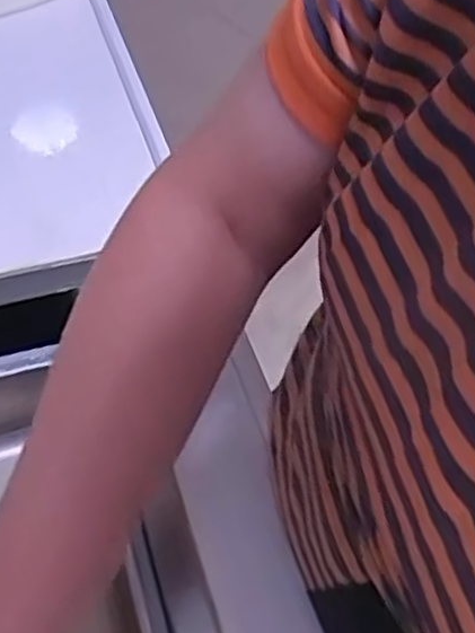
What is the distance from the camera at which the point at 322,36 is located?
0.276 m

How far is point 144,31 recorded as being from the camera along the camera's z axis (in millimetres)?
1042

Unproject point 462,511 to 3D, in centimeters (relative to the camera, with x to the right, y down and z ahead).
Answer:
(6.7, 5.6, 24.2)

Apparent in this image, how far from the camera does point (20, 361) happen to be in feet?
1.837

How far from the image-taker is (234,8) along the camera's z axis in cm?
113.3

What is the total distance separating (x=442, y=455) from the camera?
0.247 meters

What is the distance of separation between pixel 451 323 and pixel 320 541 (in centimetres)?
20.3

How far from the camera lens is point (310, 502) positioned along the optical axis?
415mm

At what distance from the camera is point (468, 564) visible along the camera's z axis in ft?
0.791

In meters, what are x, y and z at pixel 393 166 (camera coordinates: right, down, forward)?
(0.053, -0.052, 0.255)

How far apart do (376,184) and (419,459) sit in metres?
0.092

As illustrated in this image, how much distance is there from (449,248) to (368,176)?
0.046 metres

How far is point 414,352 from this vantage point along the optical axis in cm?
25.3

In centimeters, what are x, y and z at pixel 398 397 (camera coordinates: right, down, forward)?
(5.4, 2.5, 26.2)

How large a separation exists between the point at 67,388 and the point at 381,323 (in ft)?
0.412

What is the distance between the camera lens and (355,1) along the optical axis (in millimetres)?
260
